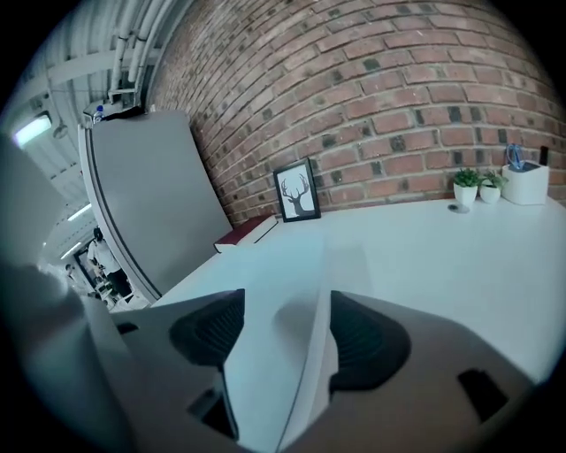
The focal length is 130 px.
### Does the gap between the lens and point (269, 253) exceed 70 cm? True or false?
false

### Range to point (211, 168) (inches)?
about 27.6 in

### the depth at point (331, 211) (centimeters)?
about 45.9 cm

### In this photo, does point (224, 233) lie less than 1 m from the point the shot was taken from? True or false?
true

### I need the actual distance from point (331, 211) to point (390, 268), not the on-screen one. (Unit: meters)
about 0.311 m

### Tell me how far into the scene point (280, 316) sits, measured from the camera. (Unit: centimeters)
about 17.2 cm

